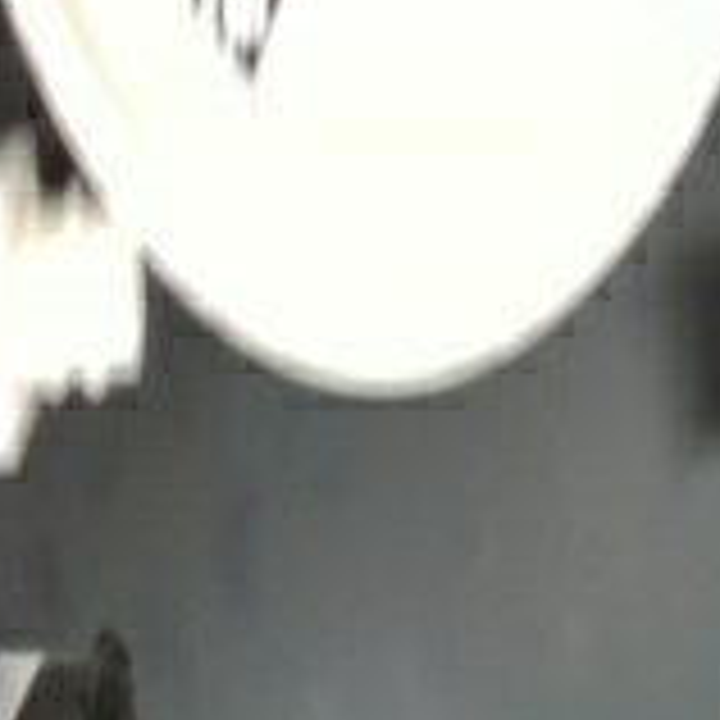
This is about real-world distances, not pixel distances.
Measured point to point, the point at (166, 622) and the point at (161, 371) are 2.0 inches apart.
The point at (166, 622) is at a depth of 9.6 inches.
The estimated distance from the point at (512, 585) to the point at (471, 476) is 1.0 inches.
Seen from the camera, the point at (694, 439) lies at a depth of 8.9 inches.
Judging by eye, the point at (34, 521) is 9.4 inches from the camera.
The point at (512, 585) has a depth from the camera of 9.3 inches.
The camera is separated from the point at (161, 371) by 9.0 inches.
